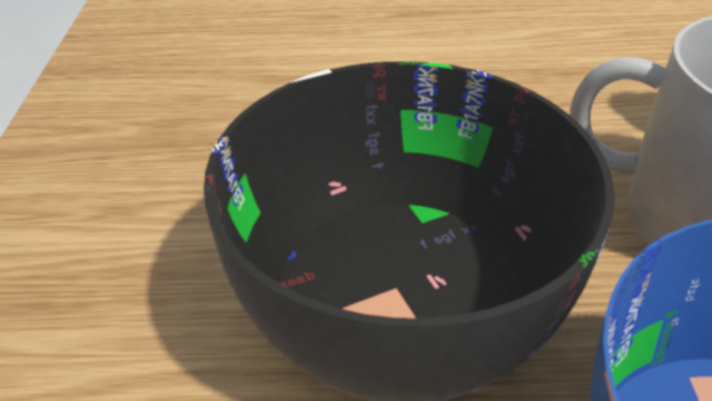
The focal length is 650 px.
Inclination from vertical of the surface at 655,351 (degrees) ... 12
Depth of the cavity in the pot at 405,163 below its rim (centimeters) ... 7.1
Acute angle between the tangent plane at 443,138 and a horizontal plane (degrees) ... 79
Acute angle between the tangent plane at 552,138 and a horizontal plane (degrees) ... 87
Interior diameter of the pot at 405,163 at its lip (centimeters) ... 14.3
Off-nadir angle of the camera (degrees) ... 48
